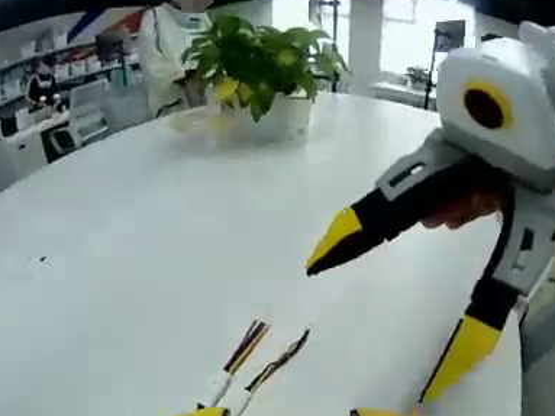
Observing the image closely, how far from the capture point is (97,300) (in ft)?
0.93

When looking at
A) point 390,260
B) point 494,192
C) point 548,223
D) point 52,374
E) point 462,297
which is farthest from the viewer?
point 390,260

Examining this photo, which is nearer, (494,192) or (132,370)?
(494,192)

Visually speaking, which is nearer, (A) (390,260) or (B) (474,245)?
(A) (390,260)

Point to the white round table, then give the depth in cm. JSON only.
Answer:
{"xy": [51, 300], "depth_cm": 28.1}

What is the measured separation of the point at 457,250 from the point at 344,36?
546.5cm

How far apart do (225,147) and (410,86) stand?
413.1 centimetres

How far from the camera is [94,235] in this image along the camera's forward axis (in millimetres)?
400

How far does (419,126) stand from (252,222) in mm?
966

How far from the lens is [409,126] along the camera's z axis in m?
1.07

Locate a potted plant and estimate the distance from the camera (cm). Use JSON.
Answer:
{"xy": [261, 61], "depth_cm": 63.1}

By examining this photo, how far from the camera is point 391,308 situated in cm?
27.4

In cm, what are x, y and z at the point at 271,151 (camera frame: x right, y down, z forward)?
(-1.4, -13.0, 69.6)

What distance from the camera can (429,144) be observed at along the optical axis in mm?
182

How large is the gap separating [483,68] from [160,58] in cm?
156.8

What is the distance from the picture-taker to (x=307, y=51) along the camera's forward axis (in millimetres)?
642

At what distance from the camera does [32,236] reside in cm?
41.2

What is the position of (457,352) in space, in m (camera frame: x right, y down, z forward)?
(0.087, 0.066, 0.116)

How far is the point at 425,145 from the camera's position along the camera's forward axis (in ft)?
0.61
